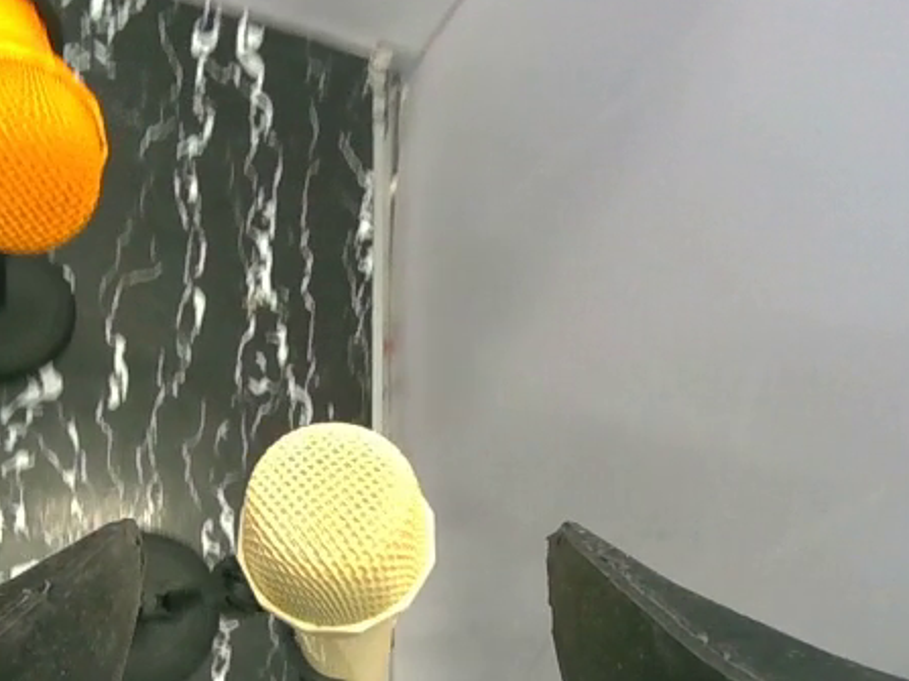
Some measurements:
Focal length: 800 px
Input: If the cream microphone at (336, 521) were shoved straight away from the orange microphone at (7, 139), which way would it slide in the camera's view, right or left?
Output: Right
Input: Would a sideways shift to the camera's right take the gripper toward or away from the orange microphone at (7, 139)?
Output: Away from
Input: Working up from the photo's lower edge, would the orange microphone at (7, 139) be met later than the cream microphone at (336, 521)?
Output: Yes
